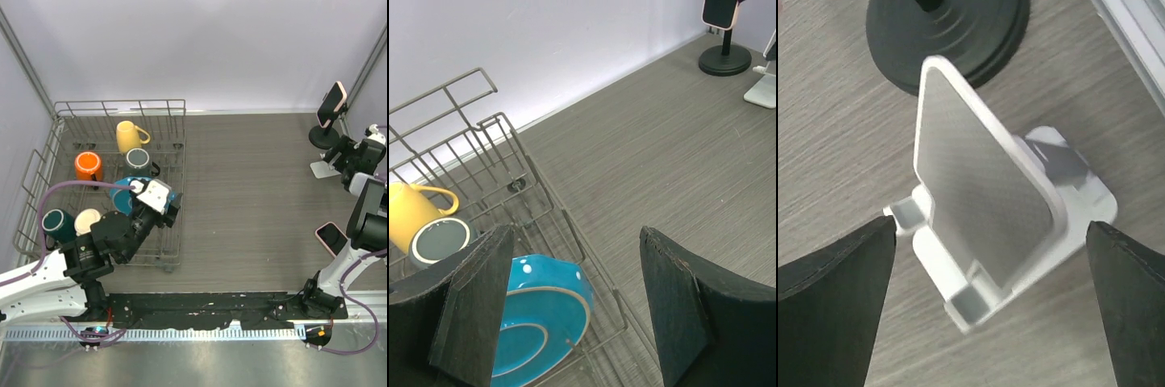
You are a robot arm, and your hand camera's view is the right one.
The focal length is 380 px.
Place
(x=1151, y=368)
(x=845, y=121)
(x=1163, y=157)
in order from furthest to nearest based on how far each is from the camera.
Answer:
(x=845, y=121), (x=1163, y=157), (x=1151, y=368)

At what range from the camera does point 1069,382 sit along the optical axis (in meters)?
0.195

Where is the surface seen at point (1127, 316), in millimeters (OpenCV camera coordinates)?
(43, 34, 101)

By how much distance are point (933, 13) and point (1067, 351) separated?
212 mm

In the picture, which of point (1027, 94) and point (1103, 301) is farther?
point (1027, 94)

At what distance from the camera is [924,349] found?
0.227 m

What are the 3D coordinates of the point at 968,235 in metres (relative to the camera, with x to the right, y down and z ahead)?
(-0.001, 0.016, 0.144)

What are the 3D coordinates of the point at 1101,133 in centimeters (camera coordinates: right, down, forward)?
(7.2, -3.3, 20.3)

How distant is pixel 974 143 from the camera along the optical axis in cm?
11.2

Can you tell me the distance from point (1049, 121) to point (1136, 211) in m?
0.070

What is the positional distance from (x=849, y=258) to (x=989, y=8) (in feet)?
0.579

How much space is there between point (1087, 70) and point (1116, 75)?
16 mm

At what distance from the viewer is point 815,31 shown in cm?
29.0

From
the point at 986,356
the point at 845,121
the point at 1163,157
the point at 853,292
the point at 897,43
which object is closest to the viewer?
the point at 853,292

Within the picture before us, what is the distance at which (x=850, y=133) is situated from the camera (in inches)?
10.46

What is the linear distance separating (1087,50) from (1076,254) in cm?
11.7

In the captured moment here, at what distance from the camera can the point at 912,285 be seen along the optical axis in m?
0.234

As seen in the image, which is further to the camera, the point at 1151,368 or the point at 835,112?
the point at 835,112

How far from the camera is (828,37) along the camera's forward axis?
285mm

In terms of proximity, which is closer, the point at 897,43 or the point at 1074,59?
the point at 1074,59

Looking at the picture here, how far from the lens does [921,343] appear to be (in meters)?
0.228

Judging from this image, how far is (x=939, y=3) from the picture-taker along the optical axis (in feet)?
0.738

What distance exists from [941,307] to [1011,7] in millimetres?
182
